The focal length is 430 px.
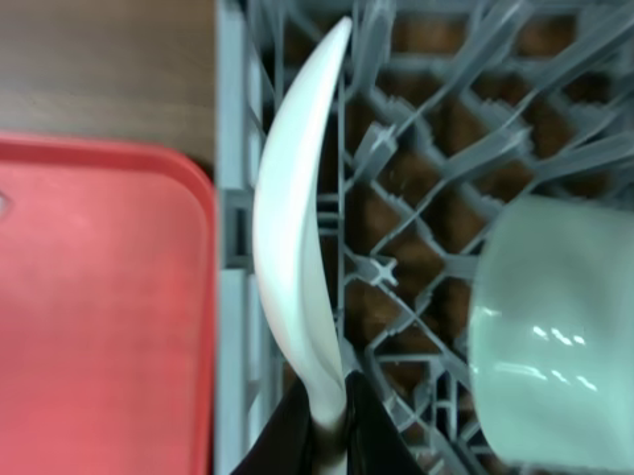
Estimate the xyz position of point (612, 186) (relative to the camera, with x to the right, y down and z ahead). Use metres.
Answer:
(0.175, -0.030, 0.247)

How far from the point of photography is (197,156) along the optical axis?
0.864 feet

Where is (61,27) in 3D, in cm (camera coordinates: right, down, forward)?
(-15.7, -13.0, 26.6)

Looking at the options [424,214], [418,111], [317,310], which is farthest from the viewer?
[424,214]

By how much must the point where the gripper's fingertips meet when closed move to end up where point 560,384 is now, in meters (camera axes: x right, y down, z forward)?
(0.082, 0.016, 0.050)

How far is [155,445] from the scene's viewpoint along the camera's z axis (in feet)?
0.835

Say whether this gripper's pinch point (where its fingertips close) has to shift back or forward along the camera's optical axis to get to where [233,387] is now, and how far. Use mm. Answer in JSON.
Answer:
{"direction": "forward", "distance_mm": 63}

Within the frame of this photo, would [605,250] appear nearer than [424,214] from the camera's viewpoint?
Yes

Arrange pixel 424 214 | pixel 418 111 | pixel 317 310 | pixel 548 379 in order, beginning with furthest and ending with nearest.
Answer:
pixel 424 214
pixel 418 111
pixel 548 379
pixel 317 310

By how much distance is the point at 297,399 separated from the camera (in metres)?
0.078

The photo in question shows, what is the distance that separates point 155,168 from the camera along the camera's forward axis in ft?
0.836

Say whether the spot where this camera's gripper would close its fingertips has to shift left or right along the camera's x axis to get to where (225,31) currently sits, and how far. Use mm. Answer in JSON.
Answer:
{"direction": "left", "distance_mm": 37}

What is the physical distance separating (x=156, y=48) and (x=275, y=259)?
0.793 ft

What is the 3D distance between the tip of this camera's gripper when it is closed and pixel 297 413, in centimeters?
2.4

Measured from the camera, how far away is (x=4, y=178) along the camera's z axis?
0.258m

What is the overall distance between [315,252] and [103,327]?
0.223 m

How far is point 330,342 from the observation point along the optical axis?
0.284ft

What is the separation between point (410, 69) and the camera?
0.822 ft

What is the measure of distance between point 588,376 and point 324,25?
0.220 meters

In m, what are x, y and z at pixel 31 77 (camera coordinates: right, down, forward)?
(-0.175, -0.098, 0.264)

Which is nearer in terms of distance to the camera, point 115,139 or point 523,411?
point 523,411

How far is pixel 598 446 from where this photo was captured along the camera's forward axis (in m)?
0.146

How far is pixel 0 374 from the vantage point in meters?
0.255

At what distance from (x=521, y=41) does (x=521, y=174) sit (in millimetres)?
82

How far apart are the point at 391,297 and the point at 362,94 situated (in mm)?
121

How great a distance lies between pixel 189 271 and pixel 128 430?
0.101 meters

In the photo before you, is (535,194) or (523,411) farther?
(535,194)
